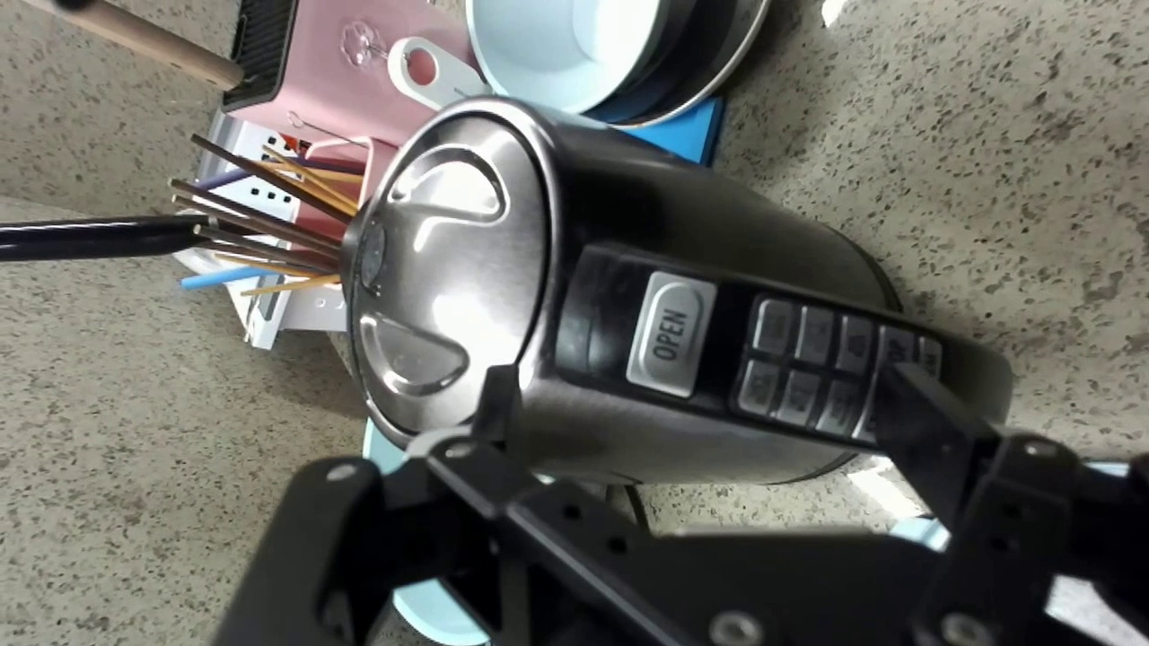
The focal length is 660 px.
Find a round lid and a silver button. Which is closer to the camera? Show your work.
Round lid: at (449, 236), depth ≈ 20.0 cm
Silver button: at (776, 312), depth ≈ 16.2 cm
Depths: 16.2 < 20.0
Closer to the camera: silver button
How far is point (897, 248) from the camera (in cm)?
35.2
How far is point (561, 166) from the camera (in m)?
0.177
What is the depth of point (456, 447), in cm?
11.5
